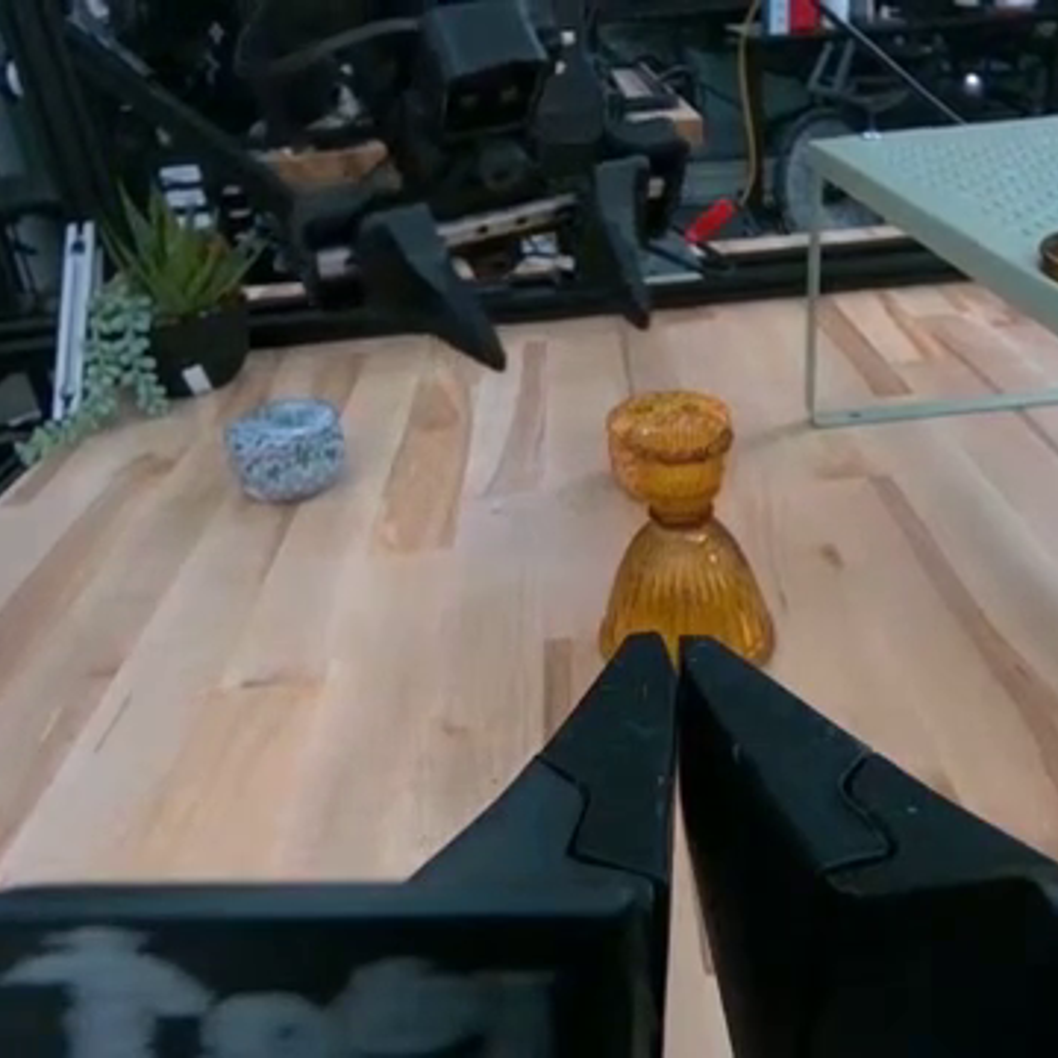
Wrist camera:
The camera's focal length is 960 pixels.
**Question:** in this photo, which way does the squat round orange holder located at x=683, y=592 have to slide to end up at the squat blue patterned holder located at x=286, y=439: right or left?
**Answer:** left

**Question:** Is the width of the squat blue patterned holder located at x=286, y=439 smaller than 4.3 centimeters? (Y/N)
**Answer:** N

